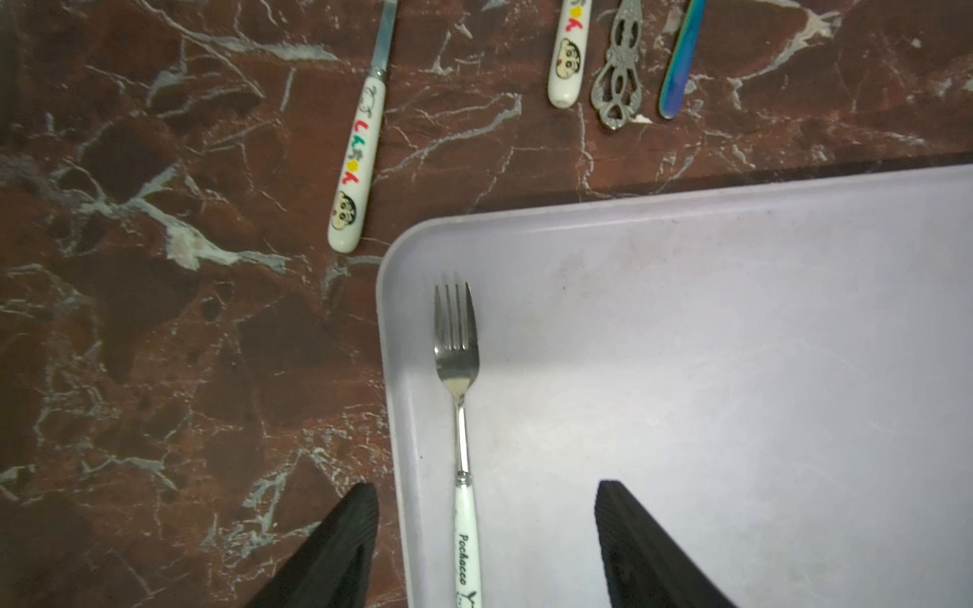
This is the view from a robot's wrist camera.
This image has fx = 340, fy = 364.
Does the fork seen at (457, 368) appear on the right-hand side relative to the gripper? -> no
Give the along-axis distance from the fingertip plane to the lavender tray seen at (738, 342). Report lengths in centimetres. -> approx. 9.1 cm
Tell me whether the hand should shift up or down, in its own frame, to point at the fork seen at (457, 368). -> down
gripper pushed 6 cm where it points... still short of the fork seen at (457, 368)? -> yes
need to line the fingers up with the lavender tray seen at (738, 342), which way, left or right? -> right
